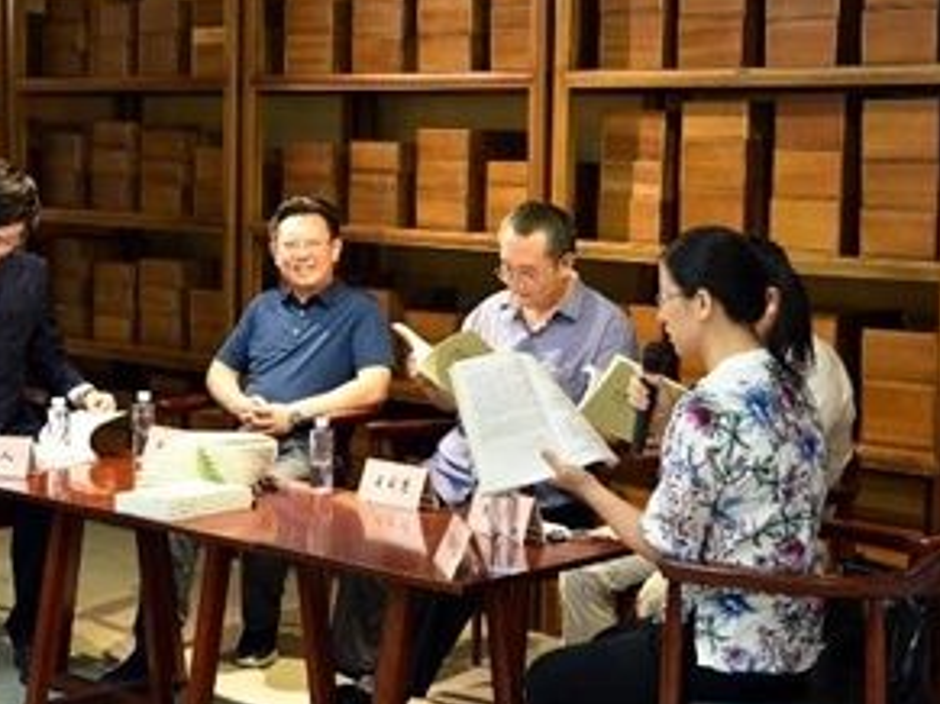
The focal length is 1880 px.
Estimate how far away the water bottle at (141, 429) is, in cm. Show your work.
Edges: (139, 390), (139, 460)
Physical size ≈ 16.9 cm
Apparent size = 460 - 390 = 70 px
Distance from the camera = focal length × physical size / apparent size = 1880 × 16.9 / 70 = 453.9 cm
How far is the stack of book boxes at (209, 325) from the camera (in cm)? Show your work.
Edges: (209, 288), (208, 355)
Physical size ≈ 22.6 cm
Apparent size = √((209 - 208)² + (355 - 288)²) = 67 px
Distance from the camera = focal length × physical size / apparent size = 1880 × 22.6 / 67 = 634.1 cm
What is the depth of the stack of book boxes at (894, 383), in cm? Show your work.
Edges: (900, 330), (900, 451)
Physical size ≈ 29.5 cm
Apparent size = 451 - 330 = 121 px
Distance from the camera = focal length × physical size / apparent size = 1880 × 29.5 / 121 = 458.3 cm
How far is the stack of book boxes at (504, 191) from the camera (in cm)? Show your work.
Edges: (498, 159), (496, 230)
Physical size ≈ 20.8 cm
Apparent size = √((498 - 496)² + (230 - 159)²) = 71 px
Distance from the camera = focal length × physical size / apparent size = 1880 × 20.8 / 71 = 550.8 cm
